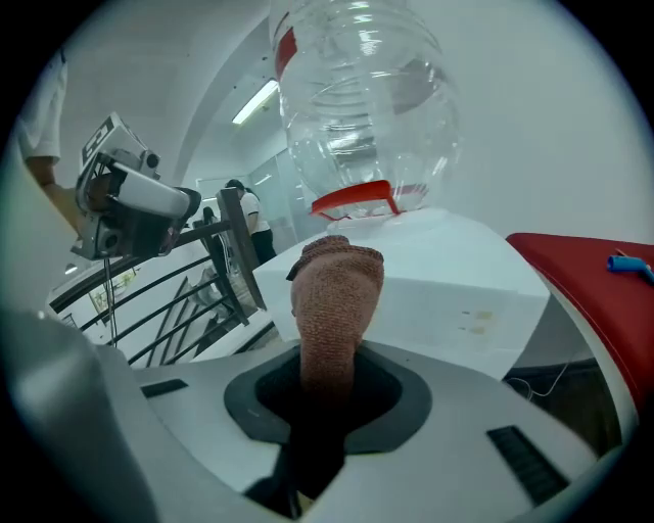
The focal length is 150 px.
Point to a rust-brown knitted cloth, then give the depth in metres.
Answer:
[337,291], 0.076 metres

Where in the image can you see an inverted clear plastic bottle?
(363,101)

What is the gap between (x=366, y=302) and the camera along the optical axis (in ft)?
0.26

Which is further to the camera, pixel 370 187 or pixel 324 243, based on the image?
pixel 370 187

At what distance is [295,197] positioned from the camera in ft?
9.82

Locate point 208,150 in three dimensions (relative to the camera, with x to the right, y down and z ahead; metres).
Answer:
(-2.681, -2.509, 2.384)

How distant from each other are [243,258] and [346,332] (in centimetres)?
139.0

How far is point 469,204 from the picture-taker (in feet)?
1.05

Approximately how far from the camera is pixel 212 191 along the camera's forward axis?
2.79 metres

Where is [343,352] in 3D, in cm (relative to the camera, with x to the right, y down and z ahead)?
(0.6, 4.5, 7.2)

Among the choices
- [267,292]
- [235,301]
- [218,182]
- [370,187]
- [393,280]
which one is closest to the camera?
[393,280]

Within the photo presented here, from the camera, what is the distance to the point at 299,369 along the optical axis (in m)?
0.07

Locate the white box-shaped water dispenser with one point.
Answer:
[465,276]

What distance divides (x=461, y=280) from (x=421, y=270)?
25 millimetres

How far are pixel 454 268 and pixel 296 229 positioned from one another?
3444 mm

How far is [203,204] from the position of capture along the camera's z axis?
107.03 inches

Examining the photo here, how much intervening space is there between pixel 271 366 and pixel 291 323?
144mm

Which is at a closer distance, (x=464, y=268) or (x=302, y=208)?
(x=464, y=268)

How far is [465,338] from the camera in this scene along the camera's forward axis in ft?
0.27

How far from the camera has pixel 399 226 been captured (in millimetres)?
151
